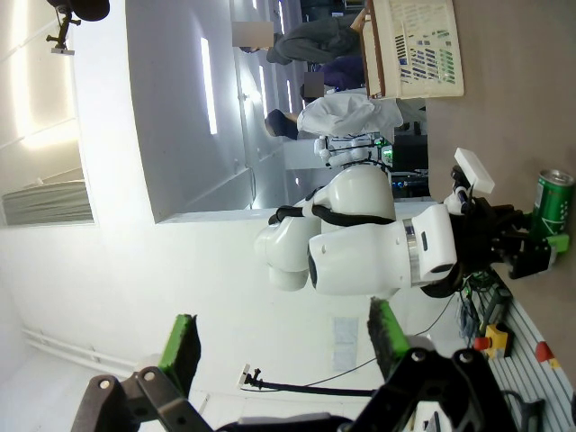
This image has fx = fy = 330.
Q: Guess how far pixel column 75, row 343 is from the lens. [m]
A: around 3.01 m
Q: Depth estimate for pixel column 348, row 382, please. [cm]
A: around 243 cm
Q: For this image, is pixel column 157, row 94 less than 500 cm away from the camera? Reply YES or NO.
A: YES
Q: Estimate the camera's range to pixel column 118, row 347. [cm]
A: around 285 cm
